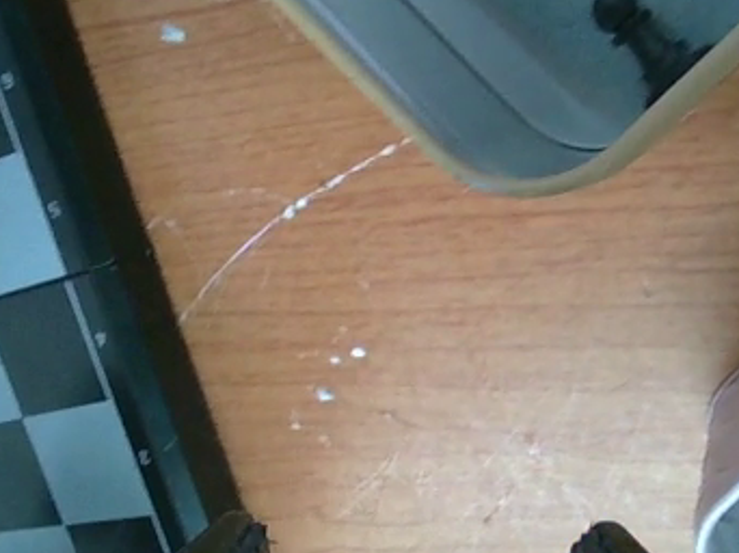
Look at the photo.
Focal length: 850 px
Q: For the log: distance between the spot at pixel (x=647, y=37) and the spot at pixel (x=621, y=236), in cm? No need to be exact. Just the number.
A: 4
Q: What is the direct line distance between the spot at pixel (x=467, y=484) and the spot at pixel (x=171, y=76), in cm? No need to be exact. Just the number.
A: 12
Q: What's the range from the camera to the spot at pixel (x=560, y=331), in cm? No need to be exact. Just the number.
A: 18
Q: Check whether the spot at pixel (x=143, y=392) lies at a greater depth than the spot at pixel (x=647, y=37). Return a boolean.
A: True
Q: Next, the distance between the spot at pixel (x=143, y=392) and the spot at pixel (x=560, y=331). [cm] No need to be exact. Just the number.
A: 10
